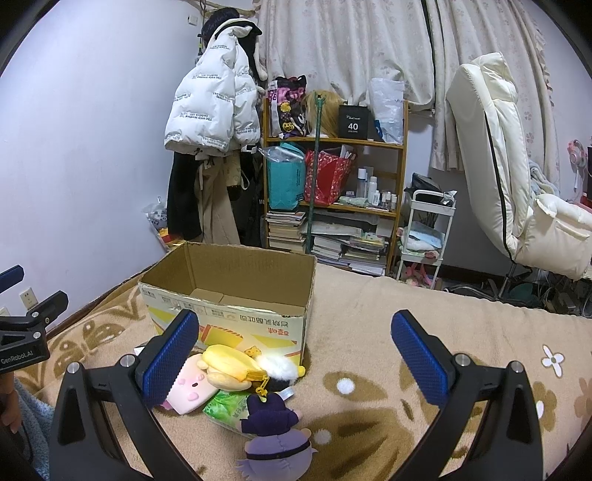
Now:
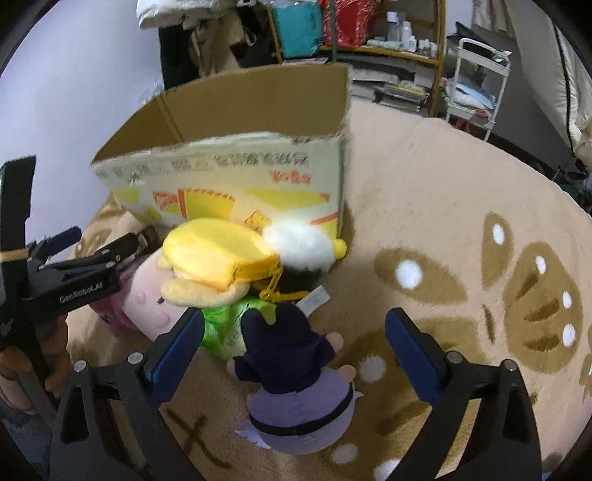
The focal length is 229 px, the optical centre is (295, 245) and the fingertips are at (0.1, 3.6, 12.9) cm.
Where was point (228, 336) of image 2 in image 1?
[234, 411]
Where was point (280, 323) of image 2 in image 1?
[268, 401]
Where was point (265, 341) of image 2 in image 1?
[261, 408]
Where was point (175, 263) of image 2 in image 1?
[213, 365]
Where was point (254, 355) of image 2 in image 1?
[253, 416]
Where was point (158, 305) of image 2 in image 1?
[192, 387]
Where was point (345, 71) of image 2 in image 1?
[313, 261]
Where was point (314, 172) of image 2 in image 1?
[290, 330]
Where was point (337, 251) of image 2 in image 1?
[299, 372]
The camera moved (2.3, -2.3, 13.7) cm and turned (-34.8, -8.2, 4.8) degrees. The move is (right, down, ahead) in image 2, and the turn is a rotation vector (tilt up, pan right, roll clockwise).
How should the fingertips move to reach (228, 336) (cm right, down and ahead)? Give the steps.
In image 1: (234, 411)
Lens distortion: too large to triangulate
Depth ≈ 14.7 cm
Right of the camera ≈ -4.7 cm
Down from the camera ≈ 6.3 cm
Offset = (right, down, depth) − fingertips = (-4.7, 6.3, 14.7) − (0.1, 3.6, 12.9) = (-4.8, 2.7, 1.8) cm
Between the fingers? no
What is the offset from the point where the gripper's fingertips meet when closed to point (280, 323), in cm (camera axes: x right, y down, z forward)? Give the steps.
In image 1: (268, 401)
Lens distortion: too large to triangulate
Depth ≈ 12.5 cm
Right of the camera ≈ -0.9 cm
Down from the camera ≈ 4.4 cm
Offset = (right, down, depth) − fingertips = (-0.9, 4.4, 12.5) − (0.1, 3.6, 12.9) = (-1.0, 0.8, -0.4) cm
Between the fingers? yes
